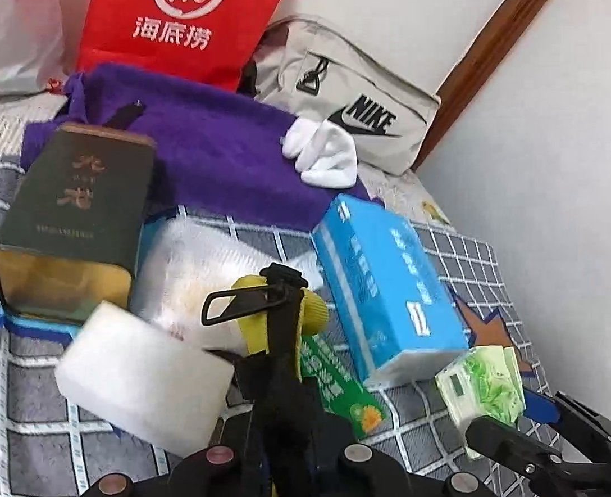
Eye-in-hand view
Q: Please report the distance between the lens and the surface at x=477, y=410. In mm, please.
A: About 145 millimetres.
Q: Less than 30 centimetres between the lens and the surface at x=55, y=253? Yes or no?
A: Yes.
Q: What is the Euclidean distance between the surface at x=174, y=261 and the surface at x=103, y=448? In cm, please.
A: About 12.8 centimetres.
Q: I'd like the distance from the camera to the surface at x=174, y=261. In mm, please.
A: About 219 millimetres.
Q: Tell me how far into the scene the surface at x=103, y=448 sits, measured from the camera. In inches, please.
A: About 5.0 inches.
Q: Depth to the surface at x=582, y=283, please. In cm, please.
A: About 49.8 centimetres.
